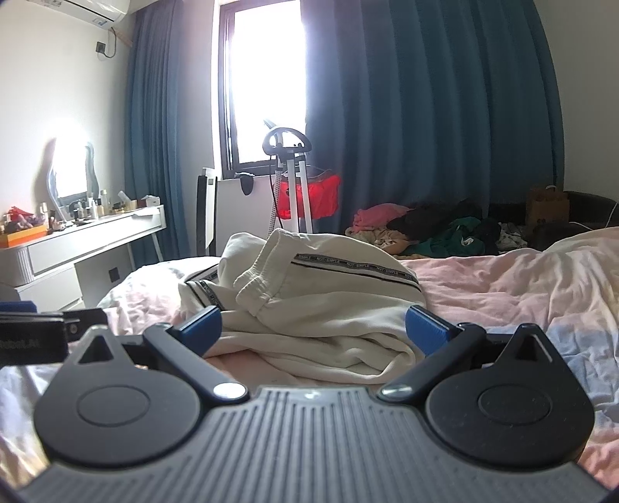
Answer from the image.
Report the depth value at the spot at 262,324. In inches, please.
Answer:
Approximately 16.3 inches.
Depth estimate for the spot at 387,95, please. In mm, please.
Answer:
I'd say 1473 millimeters.
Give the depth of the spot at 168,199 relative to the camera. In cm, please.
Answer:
177.0 centimeters or so.
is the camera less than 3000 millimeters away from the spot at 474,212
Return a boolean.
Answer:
true
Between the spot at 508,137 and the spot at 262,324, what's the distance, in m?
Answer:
I get 1.784 meters.
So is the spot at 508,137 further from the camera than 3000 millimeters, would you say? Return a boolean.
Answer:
false
